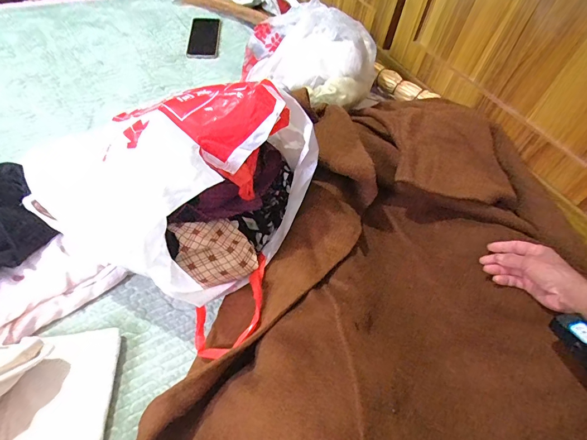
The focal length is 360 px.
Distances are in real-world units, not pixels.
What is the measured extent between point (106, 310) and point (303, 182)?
32.4 cm

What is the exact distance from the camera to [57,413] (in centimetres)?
40.2

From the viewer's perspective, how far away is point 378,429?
0.340 m

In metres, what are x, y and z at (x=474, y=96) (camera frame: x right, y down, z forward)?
(0.432, -0.295, 0.865)

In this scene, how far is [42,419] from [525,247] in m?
0.655

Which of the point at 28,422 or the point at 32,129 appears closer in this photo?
the point at 28,422

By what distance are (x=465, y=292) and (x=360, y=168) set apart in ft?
0.812

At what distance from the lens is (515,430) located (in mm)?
418

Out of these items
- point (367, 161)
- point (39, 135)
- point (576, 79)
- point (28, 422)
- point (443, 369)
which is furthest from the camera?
point (576, 79)

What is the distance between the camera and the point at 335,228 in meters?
0.530

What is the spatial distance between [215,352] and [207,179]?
203 mm

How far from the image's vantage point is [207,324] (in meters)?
0.496

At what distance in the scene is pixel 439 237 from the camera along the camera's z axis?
62.3 centimetres

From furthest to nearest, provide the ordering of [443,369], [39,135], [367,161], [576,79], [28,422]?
1. [576,79]
2. [39,135]
3. [367,161]
4. [443,369]
5. [28,422]

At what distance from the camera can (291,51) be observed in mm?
639

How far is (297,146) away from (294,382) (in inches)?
12.20

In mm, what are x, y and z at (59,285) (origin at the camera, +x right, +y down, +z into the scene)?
(-308, 86, 476)

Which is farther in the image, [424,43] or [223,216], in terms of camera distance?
[424,43]

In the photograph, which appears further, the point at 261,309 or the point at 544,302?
the point at 544,302

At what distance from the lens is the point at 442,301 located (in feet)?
1.791

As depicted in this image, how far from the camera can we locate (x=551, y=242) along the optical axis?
0.651m

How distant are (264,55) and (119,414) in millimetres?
636

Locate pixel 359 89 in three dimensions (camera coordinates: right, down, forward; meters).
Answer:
(0.120, -0.239, 0.660)
